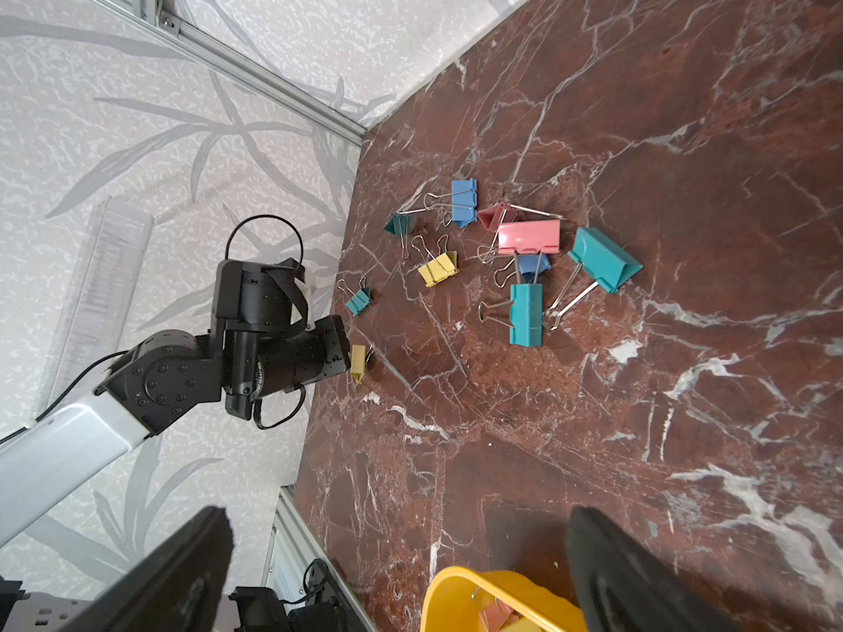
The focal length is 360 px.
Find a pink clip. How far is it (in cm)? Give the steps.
Pixel: (526, 238)
Opposite edges: (498, 238), (559, 236)
Size in pixels = √((559 - 498)² + (238 - 236)²) = 61 px
Actual size ≈ 5.1 cm
Depth = focal length · actual size / size in pixels = 360 · 5.1 / 61 = 30.1 cm
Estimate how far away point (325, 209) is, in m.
0.767
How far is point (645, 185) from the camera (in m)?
0.268
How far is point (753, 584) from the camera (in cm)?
18.6
